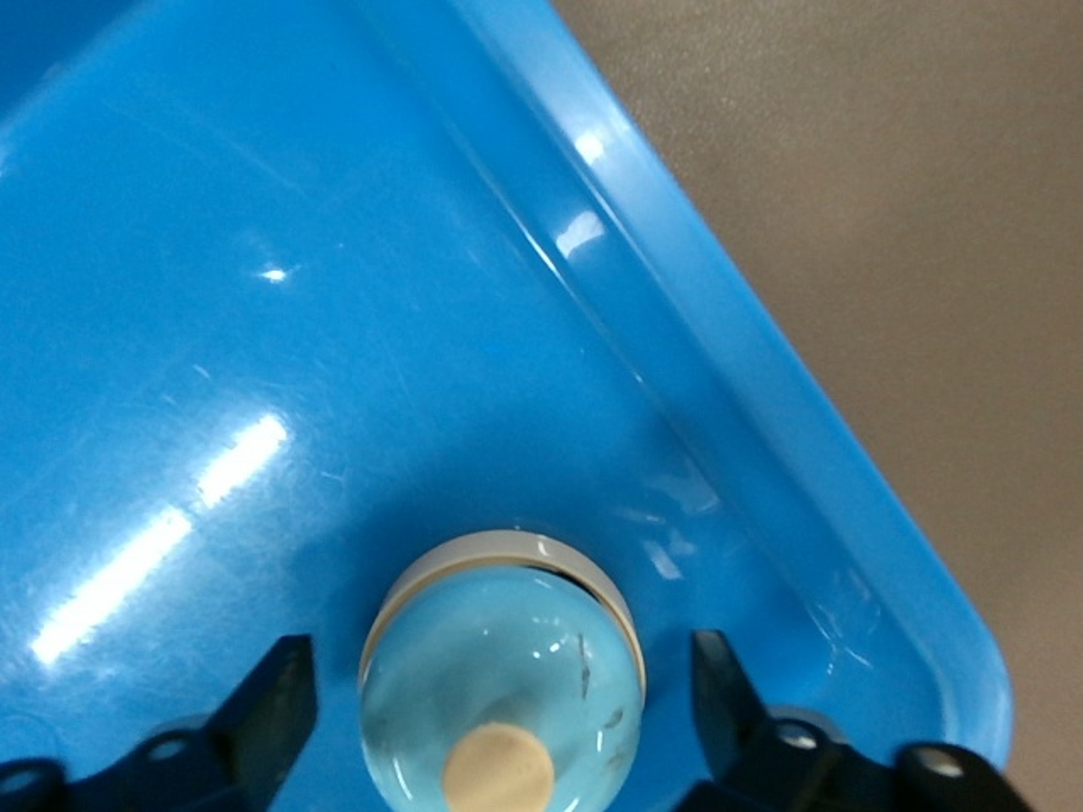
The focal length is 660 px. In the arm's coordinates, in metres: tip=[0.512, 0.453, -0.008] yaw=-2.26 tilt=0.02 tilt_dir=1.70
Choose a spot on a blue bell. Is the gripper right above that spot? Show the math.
Blue bell: pixel (510, 650)
Going straight down, the gripper lands at: (502, 646)
Error right in the image ≈ 0.004 m
Error up in the image ≈ 0.017 m
Image right, in the arm's axes = (cos(yaw), sin(yaw)) = (cos(-2.26), sin(-2.26)) = (-0.636, -0.772)
Image up, in the arm's axes = (-sin(yaw), cos(yaw)) = (0.772, -0.636)
Move = error right · image right + error up · image up = 0.004 · (-0.636, -0.772) + 0.017 · (0.772, -0.636) = (0.011, -0.014) m
Target = tip + move = (0.512, 0.453) + (0.011, -0.014) = (0.523, 0.439) m
Length of the move = √(0.011² + (-0.014)²) = 0.018 m
Lined up (within 0.02 m)? 0.018 < 0.02, so yes
